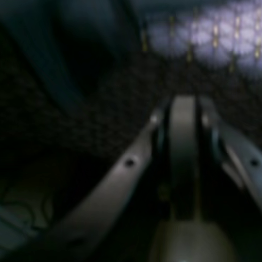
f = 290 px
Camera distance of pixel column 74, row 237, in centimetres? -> ~6.1 cm
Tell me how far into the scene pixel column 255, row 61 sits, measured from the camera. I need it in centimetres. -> ~25.0 cm
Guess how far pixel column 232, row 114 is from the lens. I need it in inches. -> ~11.8 in
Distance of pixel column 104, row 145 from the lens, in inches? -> ~15.1 in
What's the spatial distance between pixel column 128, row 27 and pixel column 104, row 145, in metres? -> ~0.166 m
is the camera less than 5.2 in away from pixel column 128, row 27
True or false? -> false
